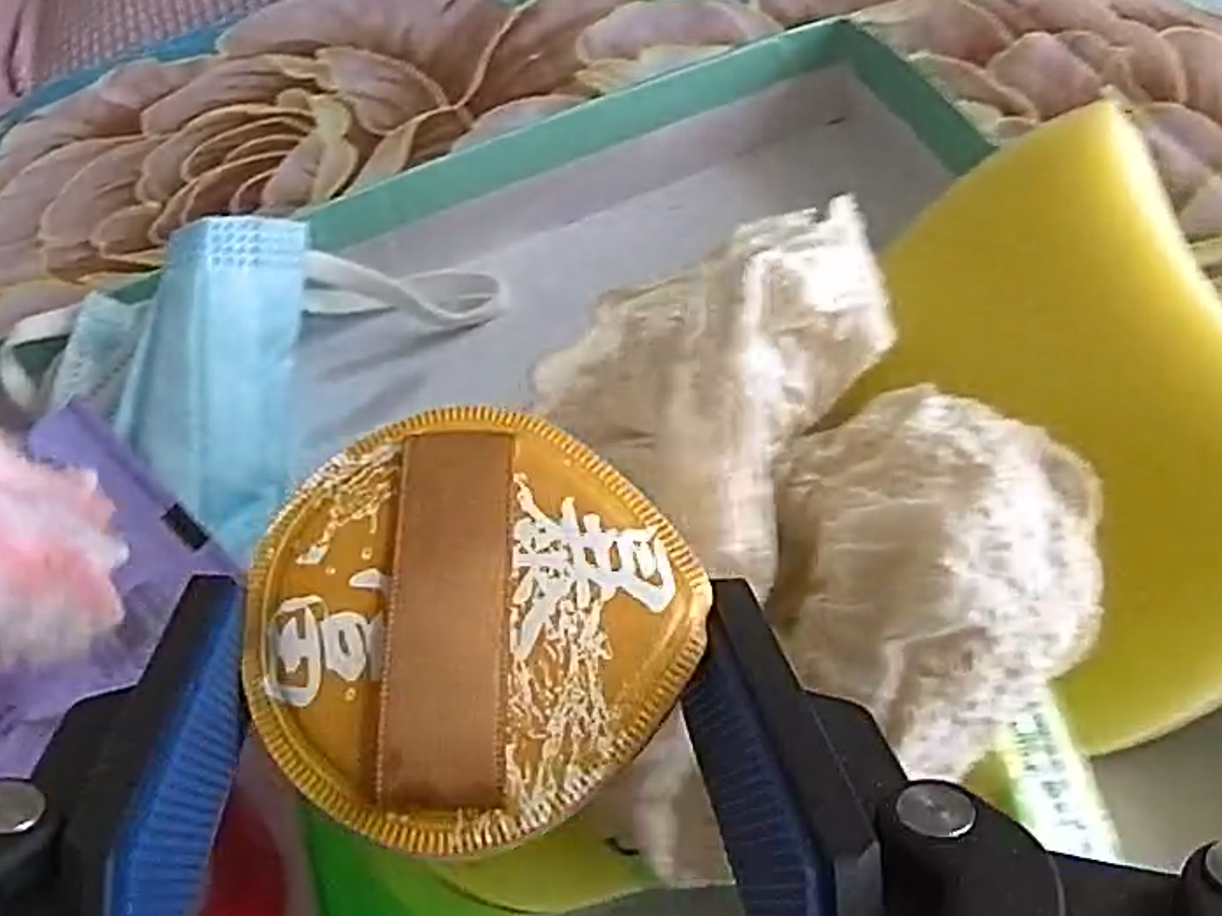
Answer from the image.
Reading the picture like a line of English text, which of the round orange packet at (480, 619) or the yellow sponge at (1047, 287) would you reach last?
the yellow sponge
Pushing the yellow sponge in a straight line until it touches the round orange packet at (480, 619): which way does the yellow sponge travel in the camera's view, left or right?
left
